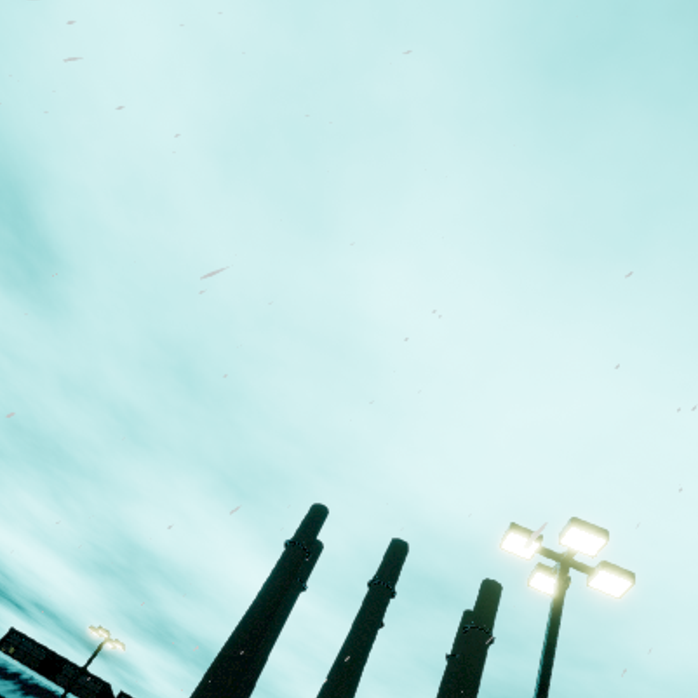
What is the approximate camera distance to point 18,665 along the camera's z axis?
4267 centimetres

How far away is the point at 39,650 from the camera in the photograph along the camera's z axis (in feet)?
150

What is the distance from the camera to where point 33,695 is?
124ft

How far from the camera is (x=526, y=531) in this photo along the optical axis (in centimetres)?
1083

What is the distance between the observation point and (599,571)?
10446mm

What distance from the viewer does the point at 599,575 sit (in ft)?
34.4

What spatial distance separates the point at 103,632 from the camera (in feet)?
98.0

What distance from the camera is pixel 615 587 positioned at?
10519 millimetres
